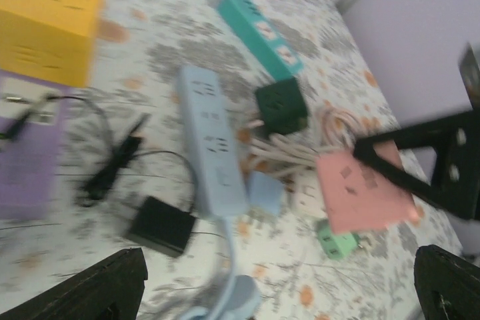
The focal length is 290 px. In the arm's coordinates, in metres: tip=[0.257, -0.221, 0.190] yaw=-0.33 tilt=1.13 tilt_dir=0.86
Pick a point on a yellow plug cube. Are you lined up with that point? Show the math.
Yellow plug cube: pixel (42, 30)
Spot straight below the gripper: (132, 306)
Gap right in the image ≈ -0.113 m
Gap up in the image ≈ 0.144 m
Image right, in the arm's axes = (cos(yaw), sin(yaw)) = (cos(-0.33), sin(-0.33)) = (0.946, -0.324)
Image up, in the arm's axes = (-sin(yaw), cos(yaw)) = (0.324, 0.946)
Move = gap right * image right + gap up * image up = -0.113 * (0.946, -0.324) + 0.144 * (0.324, 0.946) = (-0.060, 0.173) m
Goal = tip + move = (0.257, -0.221) + (-0.060, 0.173) = (0.197, -0.048) m
Length of the move = sqrt((-0.060)^2 + 0.173^2) = 0.183 m
Lined up (within 0.02 m)? 0.183 >= 0.02, so no
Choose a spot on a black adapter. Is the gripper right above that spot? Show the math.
Black adapter: pixel (160, 231)
Spot straight below the gripper: (132, 306)
Gap right in the image ≈ 0.003 m
Gap up in the image ≈ 0.053 m
Image right, in the arm's axes = (cos(yaw), sin(yaw)) = (cos(-0.33), sin(-0.33)) = (0.946, -0.324)
Image up, in the arm's axes = (-sin(yaw), cos(yaw)) = (0.324, 0.946)
Move = gap right * image right + gap up * image up = 0.003 * (0.946, -0.324) + 0.053 * (0.324, 0.946) = (0.020, 0.049) m
Goal = tip + move = (0.257, -0.221) + (0.020, 0.049) = (0.277, -0.172) m
Length of the move = sqrt(0.020^2 + 0.049^2) = 0.053 m
Lined up (within 0.02 m)? 0.053 >= 0.02, so no
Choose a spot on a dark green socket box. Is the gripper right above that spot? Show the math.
Dark green socket box: pixel (284, 111)
Spot straight below the gripper: (132, 306)
Gap right in the image ≈ 0.105 m
Gap up in the image ≈ 0.208 m
Image right, in the arm's axes = (cos(yaw), sin(yaw)) = (cos(-0.33), sin(-0.33)) = (0.946, -0.324)
Image up, in the arm's axes = (-sin(yaw), cos(yaw)) = (0.324, 0.946)
Move = gap right * image right + gap up * image up = 0.105 * (0.946, -0.324) + 0.208 * (0.324, 0.946) = (0.167, 0.163) m
Goal = tip + move = (0.257, -0.221) + (0.167, 0.163) = (0.424, -0.058) m
Length of the move = sqrt(0.167^2 + 0.163^2) = 0.233 m
Lined up (within 0.02 m)? 0.233 >= 0.02, so no
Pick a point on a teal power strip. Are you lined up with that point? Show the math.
Teal power strip: pixel (251, 25)
Spot straight below the gripper: (132, 306)
Gap right in the image ≈ 0.066 m
Gap up in the image ≈ 0.377 m
Image right, in the arm's axes = (cos(yaw), sin(yaw)) = (cos(-0.33), sin(-0.33)) = (0.946, -0.324)
Image up, in the arm's axes = (-sin(yaw), cos(yaw)) = (0.324, 0.946)
Move = gap right * image right + gap up * image up = 0.066 * (0.946, -0.324) + 0.377 * (0.324, 0.946) = (0.185, 0.335) m
Goal = tip + move = (0.257, -0.221) + (0.185, 0.335) = (0.442, 0.114) m
Length of the move = sqrt(0.185^2 + 0.335^2) = 0.383 m
Lined up (within 0.02 m)? 0.383 >= 0.02, so no
